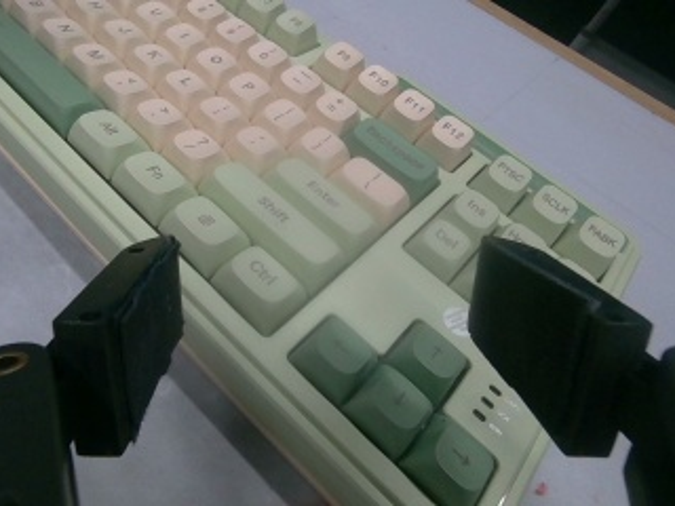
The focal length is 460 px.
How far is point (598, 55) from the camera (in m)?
1.365
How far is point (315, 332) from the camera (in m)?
0.125
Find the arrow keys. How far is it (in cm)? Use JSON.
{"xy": [397, 393], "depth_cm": 11.5}
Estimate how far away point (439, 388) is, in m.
0.122
